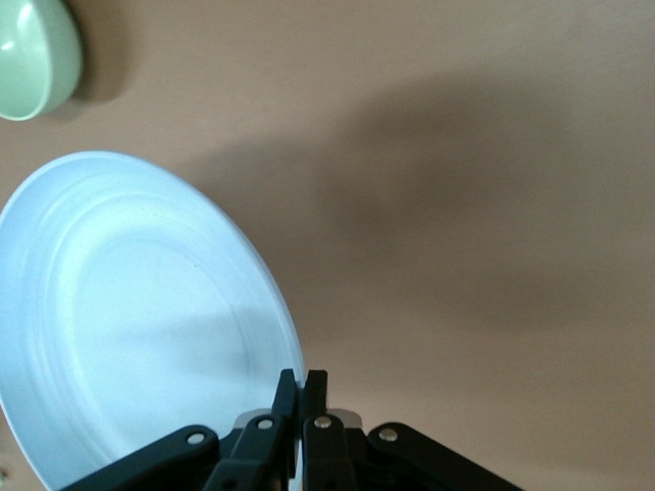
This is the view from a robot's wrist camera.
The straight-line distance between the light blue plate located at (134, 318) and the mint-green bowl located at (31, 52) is 34.5 centimetres.
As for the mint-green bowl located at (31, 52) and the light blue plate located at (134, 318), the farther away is the mint-green bowl.
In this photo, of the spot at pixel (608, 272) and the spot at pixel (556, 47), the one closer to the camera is the spot at pixel (556, 47).
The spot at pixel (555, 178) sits 27.4 centimetres from the camera.
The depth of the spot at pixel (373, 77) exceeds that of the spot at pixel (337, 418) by 17.4 centimetres.
